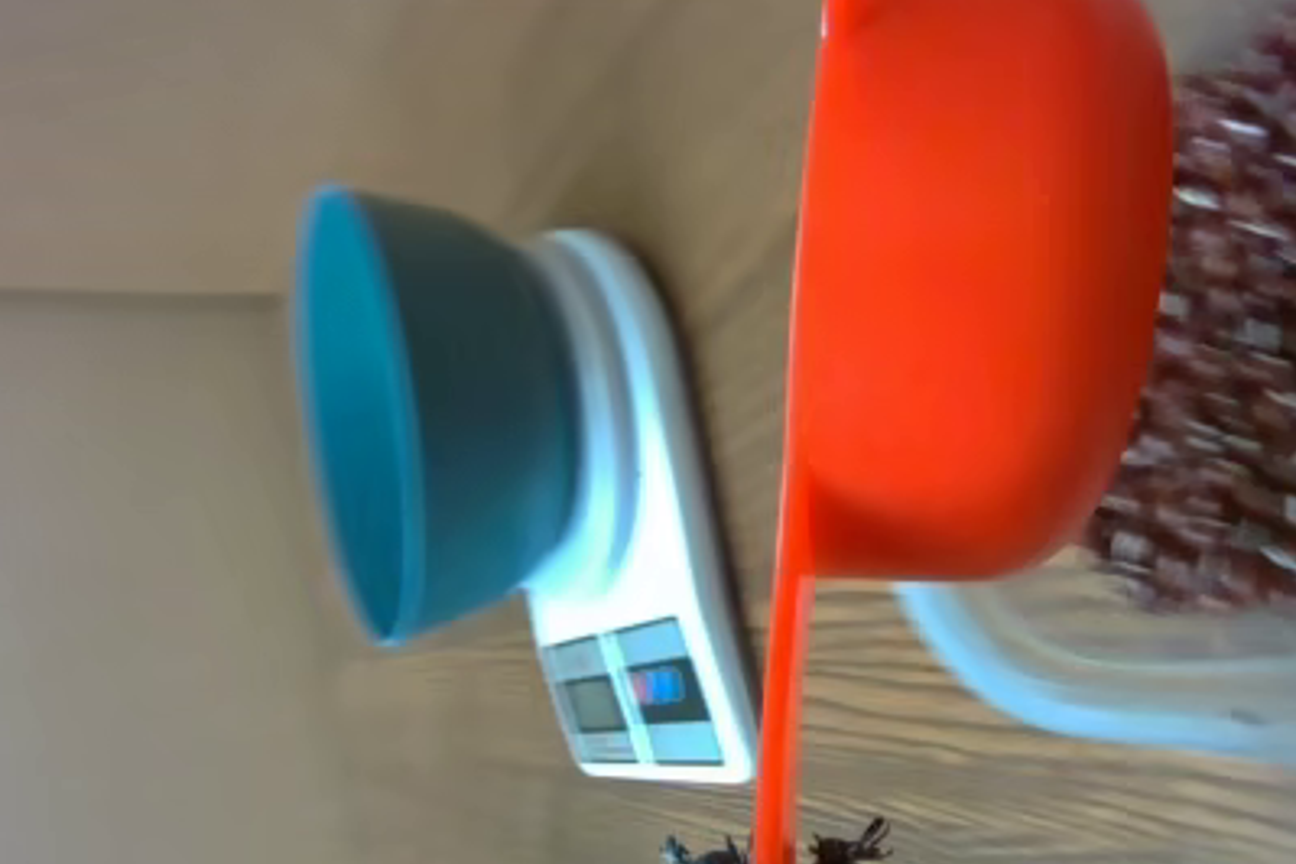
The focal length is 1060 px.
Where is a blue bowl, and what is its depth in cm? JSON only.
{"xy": [430, 323], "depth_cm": 32.3}
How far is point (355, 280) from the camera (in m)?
0.423
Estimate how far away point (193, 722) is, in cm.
103.2
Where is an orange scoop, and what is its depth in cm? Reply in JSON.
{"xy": [985, 183], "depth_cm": 9.0}
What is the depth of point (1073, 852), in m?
0.256
